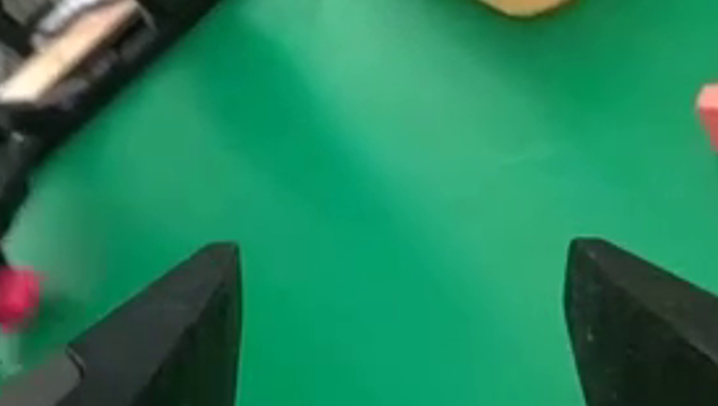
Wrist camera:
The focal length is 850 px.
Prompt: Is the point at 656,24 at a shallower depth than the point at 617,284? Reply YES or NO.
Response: NO.

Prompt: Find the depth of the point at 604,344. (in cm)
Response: It's 9.6cm away.

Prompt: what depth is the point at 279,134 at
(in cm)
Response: Approximately 50.2cm.

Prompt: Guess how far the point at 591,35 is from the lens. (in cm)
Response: I'd estimate 40.7cm.

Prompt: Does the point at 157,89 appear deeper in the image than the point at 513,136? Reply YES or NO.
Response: YES.

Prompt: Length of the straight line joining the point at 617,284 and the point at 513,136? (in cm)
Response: Just about 31.3cm.

